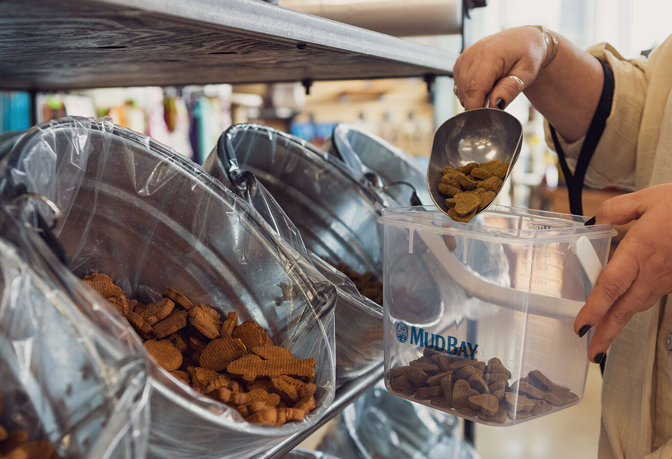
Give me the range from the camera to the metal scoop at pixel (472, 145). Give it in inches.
Approximately 36.3 inches
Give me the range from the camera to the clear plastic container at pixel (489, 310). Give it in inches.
Approximately 31.4 inches
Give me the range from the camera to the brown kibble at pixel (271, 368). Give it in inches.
Approximately 28.5 inches
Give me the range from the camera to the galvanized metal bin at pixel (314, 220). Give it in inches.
Approximately 44.5 inches
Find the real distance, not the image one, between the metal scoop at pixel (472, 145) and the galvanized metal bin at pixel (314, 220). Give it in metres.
Approximately 0.289 metres
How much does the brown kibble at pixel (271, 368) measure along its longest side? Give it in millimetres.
Approximately 77 millimetres
